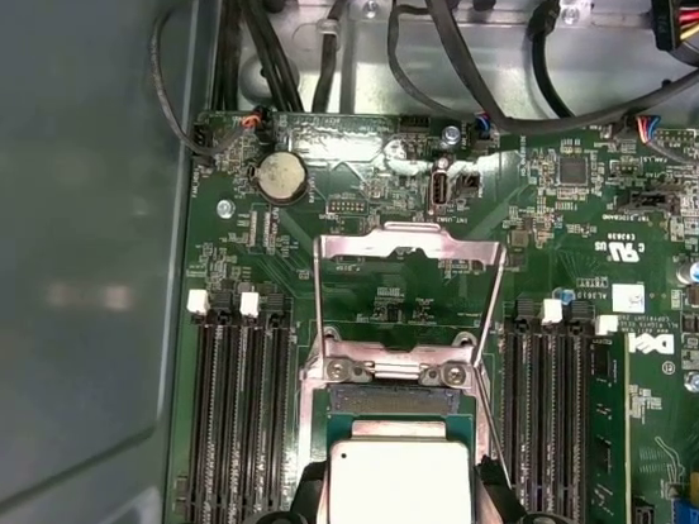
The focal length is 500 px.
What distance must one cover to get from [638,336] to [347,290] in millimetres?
120

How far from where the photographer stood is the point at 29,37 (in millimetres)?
121

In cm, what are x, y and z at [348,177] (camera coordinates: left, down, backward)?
(0.0, -3.6, -21.4)

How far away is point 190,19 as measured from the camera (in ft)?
0.69

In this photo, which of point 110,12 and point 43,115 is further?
point 110,12

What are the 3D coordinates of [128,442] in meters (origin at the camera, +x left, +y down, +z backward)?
(0.077, 0.063, -0.176)

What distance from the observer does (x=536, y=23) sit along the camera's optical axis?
22.4 cm

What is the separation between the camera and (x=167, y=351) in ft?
0.66

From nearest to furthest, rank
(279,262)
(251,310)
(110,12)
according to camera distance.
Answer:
1. (110,12)
2. (251,310)
3. (279,262)

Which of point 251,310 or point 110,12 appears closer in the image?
point 110,12

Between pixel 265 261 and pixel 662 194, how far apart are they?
6.44 inches

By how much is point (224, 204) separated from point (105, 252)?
0.06 meters

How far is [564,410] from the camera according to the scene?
7.68 inches

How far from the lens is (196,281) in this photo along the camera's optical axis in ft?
0.69

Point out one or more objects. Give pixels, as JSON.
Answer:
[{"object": "cpu cover", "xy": [410, 249]}]

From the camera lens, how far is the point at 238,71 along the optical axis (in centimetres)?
23.9

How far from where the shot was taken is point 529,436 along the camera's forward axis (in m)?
0.20

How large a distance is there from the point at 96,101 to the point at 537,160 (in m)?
0.17
